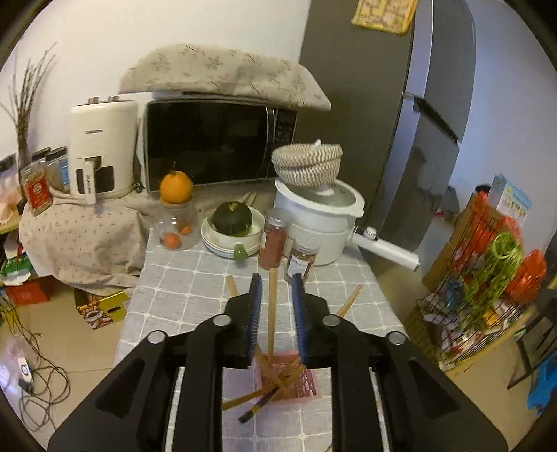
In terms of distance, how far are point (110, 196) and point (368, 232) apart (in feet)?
2.45

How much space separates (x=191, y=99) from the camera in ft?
1.45

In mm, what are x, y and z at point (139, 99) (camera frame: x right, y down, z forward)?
(-454, -419, 498)

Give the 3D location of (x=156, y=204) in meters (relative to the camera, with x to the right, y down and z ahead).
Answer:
(-0.363, -0.070, 0.563)

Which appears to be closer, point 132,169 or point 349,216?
point 349,216

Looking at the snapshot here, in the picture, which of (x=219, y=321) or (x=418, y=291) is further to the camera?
(x=418, y=291)

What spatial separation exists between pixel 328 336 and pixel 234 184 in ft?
2.09

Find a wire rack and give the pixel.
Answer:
(480, 288)

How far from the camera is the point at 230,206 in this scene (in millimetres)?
540

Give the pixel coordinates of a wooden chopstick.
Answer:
(272, 313)

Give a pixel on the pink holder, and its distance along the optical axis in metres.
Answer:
(306, 382), 0.243 metres

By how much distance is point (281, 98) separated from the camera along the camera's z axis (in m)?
0.55

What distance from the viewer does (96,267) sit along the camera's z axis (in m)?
0.49

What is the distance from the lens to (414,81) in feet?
1.40

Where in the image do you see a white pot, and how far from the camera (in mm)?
(320, 222), 481 mm

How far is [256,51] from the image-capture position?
0.70 metres

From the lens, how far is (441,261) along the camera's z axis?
3.021 ft

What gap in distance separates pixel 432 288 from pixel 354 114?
2.274 ft

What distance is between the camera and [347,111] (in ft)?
2.21

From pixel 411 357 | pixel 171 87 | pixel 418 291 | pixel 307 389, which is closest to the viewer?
pixel 411 357

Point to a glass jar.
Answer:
(175, 226)

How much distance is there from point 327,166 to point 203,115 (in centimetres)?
34.6
